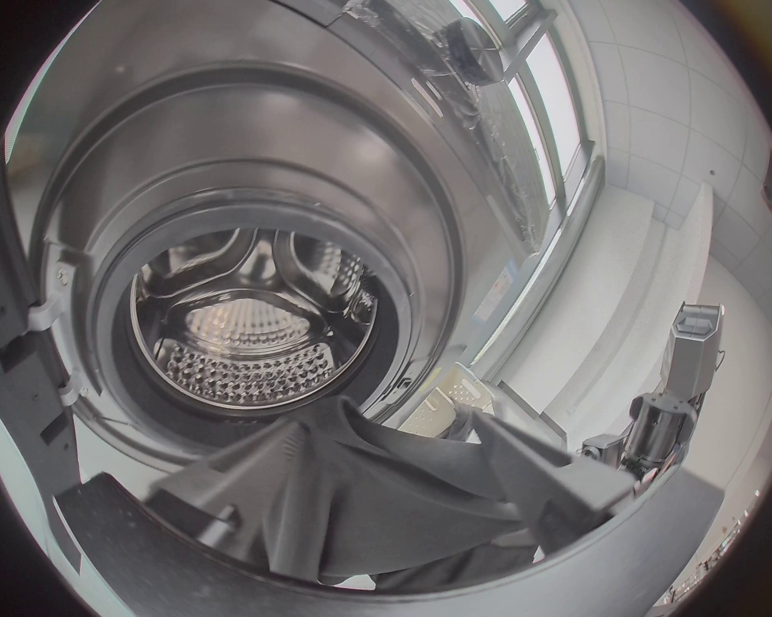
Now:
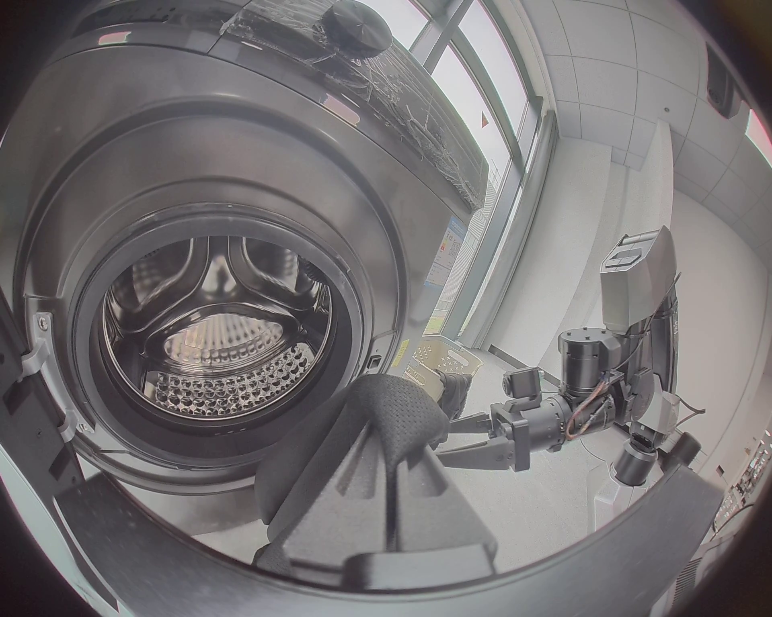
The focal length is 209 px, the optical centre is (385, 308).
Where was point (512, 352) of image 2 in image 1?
[522, 392]
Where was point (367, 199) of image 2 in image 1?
[447, 227]
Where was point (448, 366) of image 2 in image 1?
[460, 395]
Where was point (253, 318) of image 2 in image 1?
[282, 309]
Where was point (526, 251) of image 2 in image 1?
[554, 293]
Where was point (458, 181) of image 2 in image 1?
[526, 223]
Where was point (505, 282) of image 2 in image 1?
[528, 320]
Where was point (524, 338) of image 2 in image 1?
[535, 380]
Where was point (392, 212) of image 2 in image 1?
[465, 244]
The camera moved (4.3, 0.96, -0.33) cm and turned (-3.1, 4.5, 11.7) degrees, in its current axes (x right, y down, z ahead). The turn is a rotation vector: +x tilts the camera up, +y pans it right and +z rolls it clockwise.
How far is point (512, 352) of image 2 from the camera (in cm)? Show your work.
Match in image 1: (522, 392)
Lens distortion: too large to triangulate
Depth ≈ 200.0 cm
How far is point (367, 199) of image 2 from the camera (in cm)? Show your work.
Match in image 1: (447, 227)
Lens distortion: too large to triangulate
Depth ≈ 18.3 cm
